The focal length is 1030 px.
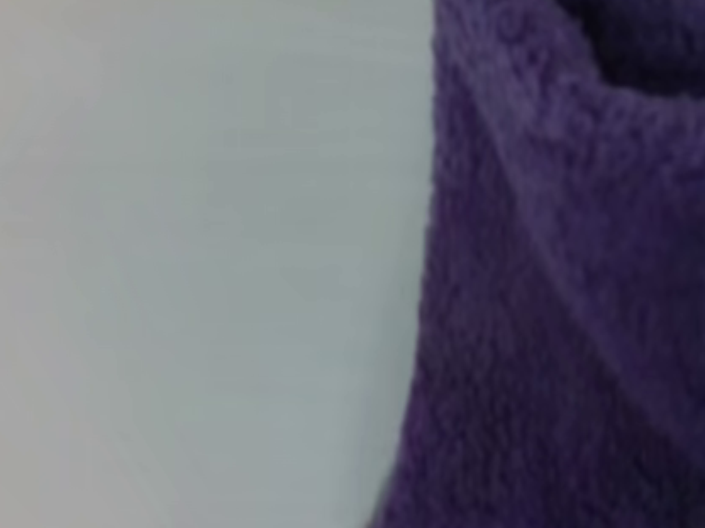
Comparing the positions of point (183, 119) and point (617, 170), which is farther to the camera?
point (183, 119)

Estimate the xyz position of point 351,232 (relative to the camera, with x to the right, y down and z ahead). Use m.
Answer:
(0.000, -0.004, 0.128)

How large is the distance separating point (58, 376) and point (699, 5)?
0.317ft

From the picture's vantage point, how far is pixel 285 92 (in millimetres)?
126

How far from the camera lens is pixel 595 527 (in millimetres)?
125

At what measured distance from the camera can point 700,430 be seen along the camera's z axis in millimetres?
117

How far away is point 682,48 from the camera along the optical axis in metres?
0.113

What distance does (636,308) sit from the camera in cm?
11.4

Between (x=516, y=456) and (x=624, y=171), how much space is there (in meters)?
0.039

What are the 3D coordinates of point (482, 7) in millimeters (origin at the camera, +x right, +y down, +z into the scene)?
(14, -28, 113)

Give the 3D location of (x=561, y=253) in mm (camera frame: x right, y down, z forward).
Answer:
(24, -1, 116)

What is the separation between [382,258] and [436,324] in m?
0.011

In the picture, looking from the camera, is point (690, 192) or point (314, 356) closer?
point (690, 192)

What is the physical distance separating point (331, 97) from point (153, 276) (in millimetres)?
35

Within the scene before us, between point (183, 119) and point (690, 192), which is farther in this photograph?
point (183, 119)

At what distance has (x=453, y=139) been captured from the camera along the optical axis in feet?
0.398

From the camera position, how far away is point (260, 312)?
135mm

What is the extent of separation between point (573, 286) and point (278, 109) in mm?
41

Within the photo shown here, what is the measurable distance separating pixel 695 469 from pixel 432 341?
0.035 m

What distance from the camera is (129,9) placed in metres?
0.129

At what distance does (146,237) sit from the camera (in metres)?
0.137
